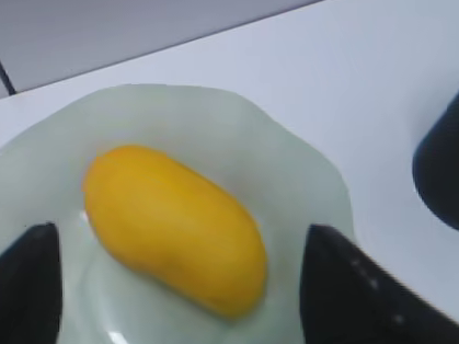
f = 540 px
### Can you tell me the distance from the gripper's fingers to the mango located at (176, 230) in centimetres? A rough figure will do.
13 cm

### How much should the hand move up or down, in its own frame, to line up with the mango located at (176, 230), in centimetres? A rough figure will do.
down by 7 cm

